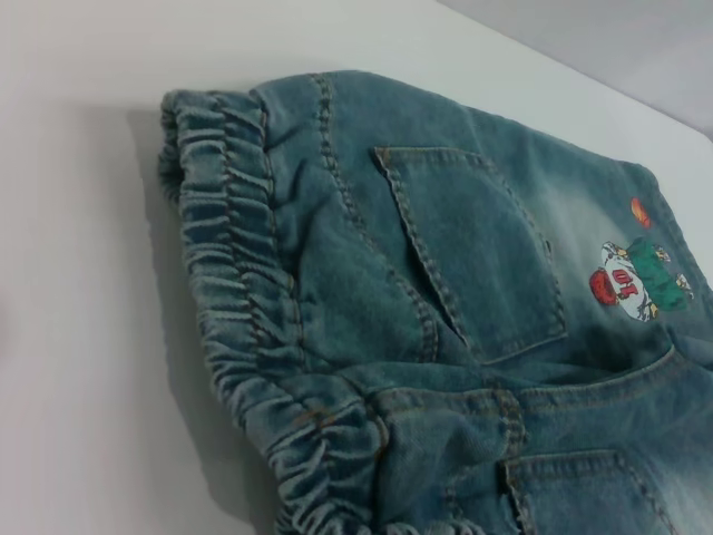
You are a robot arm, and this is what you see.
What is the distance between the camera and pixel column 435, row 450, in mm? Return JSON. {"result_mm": 278}
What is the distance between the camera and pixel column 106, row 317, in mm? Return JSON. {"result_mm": 246}
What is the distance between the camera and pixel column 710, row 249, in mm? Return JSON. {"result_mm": 725}
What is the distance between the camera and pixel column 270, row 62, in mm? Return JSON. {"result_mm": 369}
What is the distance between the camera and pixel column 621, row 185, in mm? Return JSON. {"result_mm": 622}
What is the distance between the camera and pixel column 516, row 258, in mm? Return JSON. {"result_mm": 434}
